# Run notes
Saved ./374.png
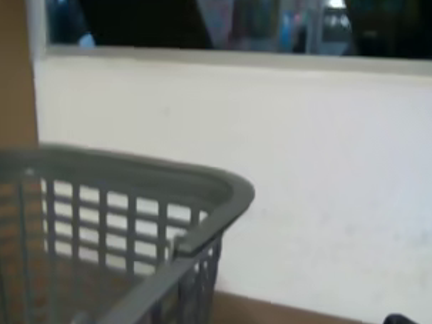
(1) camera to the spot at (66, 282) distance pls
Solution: 0.522 meters
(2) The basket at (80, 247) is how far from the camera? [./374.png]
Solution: 0.508 meters
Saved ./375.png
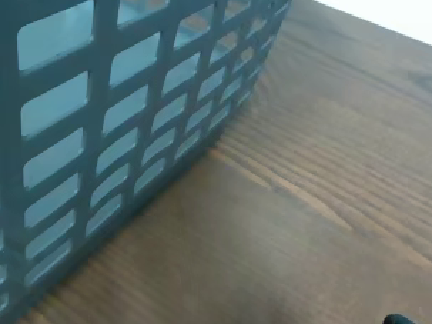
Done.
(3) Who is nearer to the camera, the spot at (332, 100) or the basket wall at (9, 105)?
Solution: the basket wall at (9, 105)
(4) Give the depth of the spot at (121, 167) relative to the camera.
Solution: 0.221 meters
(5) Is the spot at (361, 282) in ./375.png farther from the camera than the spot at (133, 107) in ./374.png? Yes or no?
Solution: no
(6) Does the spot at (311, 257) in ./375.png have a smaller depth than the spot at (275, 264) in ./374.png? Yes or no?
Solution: yes
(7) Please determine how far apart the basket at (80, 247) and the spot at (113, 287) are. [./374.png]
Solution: 0.058 meters
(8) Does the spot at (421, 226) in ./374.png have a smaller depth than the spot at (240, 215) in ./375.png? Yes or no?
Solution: no
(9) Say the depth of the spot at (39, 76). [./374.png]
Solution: 0.772 meters
